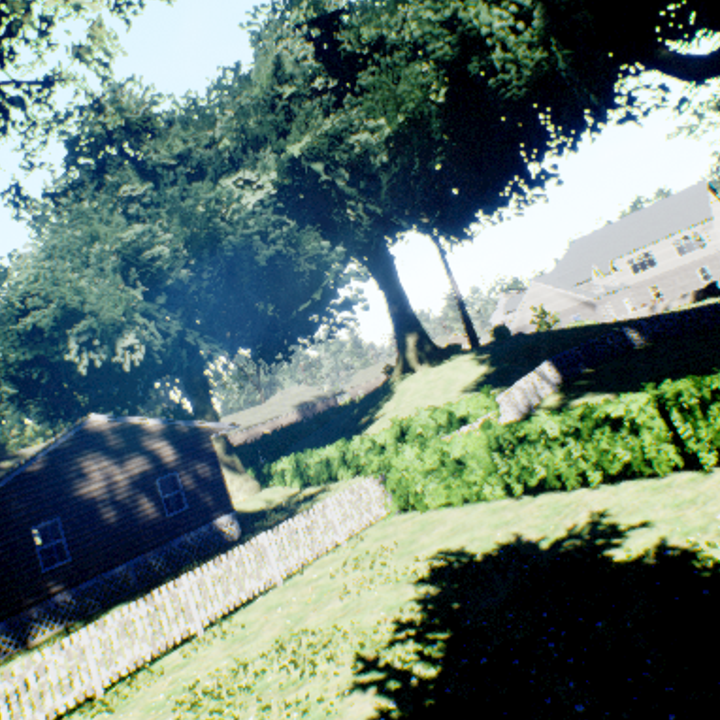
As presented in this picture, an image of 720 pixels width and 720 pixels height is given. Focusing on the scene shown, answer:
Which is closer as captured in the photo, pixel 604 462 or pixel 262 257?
pixel 604 462

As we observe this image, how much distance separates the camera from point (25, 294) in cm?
2827

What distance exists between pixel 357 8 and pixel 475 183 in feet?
45.9

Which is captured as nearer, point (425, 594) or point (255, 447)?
point (425, 594)

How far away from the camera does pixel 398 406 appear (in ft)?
132

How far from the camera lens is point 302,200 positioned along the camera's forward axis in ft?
106

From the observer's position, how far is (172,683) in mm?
12229

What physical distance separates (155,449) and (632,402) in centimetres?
1809

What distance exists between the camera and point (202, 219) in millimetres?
25554

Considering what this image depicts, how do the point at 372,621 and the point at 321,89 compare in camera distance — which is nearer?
the point at 372,621

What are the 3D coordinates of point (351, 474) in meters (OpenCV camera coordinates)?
(-0.62, 5.65, 31.90)

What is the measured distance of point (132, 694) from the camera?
12.2m

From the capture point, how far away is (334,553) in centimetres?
1789

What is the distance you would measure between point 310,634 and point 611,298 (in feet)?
212

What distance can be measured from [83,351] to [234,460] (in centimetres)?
1134

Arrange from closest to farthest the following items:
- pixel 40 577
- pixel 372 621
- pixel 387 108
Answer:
1. pixel 372 621
2. pixel 40 577
3. pixel 387 108

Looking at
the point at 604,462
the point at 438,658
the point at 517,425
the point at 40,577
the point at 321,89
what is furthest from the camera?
the point at 321,89

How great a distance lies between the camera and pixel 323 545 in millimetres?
17710

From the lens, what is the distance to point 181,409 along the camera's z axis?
5138 cm

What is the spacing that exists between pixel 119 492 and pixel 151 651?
9.80 m

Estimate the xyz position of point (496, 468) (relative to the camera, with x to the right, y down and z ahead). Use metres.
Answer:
(3.55, 2.79, 17.25)

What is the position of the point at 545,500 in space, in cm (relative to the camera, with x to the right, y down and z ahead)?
(436, 327, 1573)

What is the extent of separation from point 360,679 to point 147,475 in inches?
666
